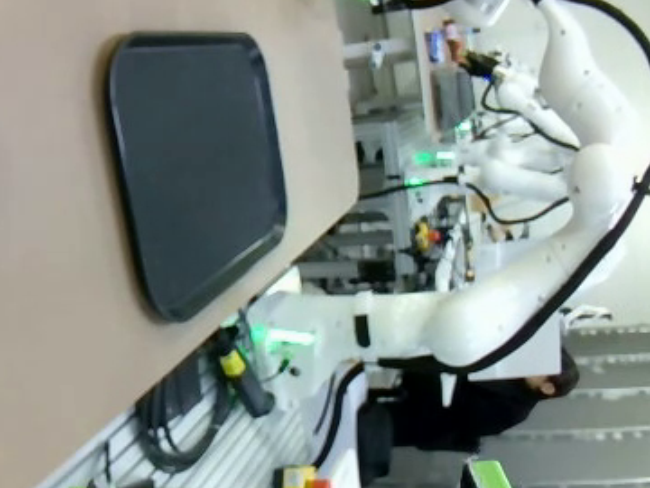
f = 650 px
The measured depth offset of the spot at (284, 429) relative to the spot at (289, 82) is 0.29 m.
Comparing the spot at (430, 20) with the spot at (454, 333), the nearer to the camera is the spot at (454, 333).
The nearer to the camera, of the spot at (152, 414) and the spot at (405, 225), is the spot at (152, 414).
